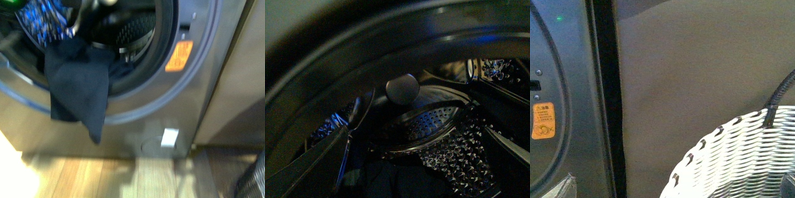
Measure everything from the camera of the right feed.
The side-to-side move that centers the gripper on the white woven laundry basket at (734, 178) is 0.112 m right.
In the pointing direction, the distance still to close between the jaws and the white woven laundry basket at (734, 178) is 0.204 m.
